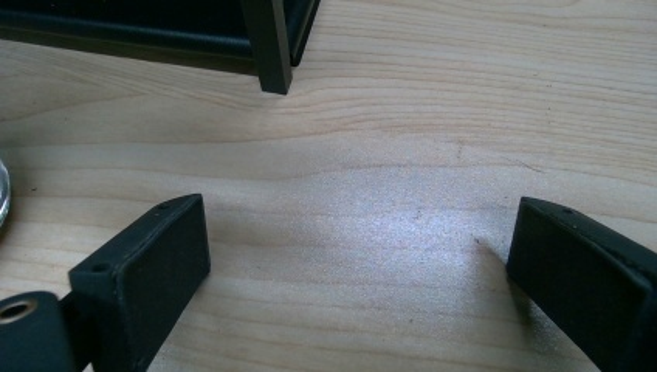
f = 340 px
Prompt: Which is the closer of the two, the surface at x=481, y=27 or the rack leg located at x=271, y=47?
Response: The rack leg located at x=271, y=47 sits closer.

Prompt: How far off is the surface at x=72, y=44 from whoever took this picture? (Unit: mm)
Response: Depth: 174 millimeters.

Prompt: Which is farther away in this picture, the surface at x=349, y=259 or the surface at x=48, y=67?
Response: The surface at x=48, y=67 is deeper.

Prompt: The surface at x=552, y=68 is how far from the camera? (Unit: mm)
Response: Its depth is about 159 millimeters.

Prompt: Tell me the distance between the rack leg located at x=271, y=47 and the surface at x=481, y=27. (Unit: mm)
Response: Roughly 109 millimeters.

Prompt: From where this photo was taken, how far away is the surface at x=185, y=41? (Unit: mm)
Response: It's roughly 153 millimeters from the lens.

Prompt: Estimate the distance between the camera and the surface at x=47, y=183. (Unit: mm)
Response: I'd say 146 millimeters.

